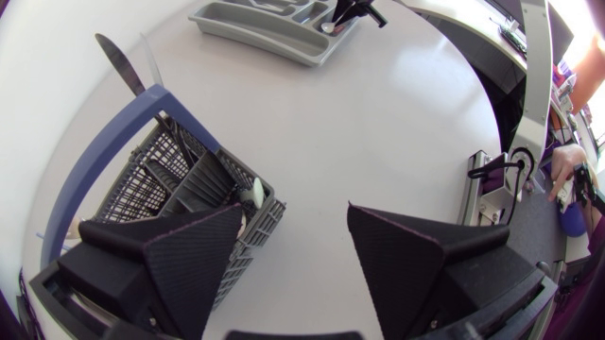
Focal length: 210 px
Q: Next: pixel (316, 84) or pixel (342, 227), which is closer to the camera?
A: pixel (342, 227)
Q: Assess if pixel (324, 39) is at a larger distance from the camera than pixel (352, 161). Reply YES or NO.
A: YES
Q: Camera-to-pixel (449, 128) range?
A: approximately 13.3 inches
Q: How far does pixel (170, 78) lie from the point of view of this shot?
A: approximately 15.1 inches
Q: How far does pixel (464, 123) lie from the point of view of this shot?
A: approximately 13.6 inches
